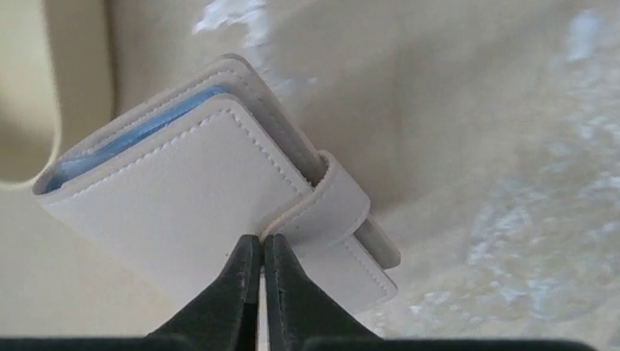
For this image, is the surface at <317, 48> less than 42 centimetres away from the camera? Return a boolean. true
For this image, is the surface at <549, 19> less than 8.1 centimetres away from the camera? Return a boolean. false
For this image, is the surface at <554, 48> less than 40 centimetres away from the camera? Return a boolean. true
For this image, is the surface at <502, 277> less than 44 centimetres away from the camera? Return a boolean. true
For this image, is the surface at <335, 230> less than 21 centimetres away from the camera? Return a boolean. true
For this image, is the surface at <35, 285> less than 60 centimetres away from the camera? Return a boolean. true
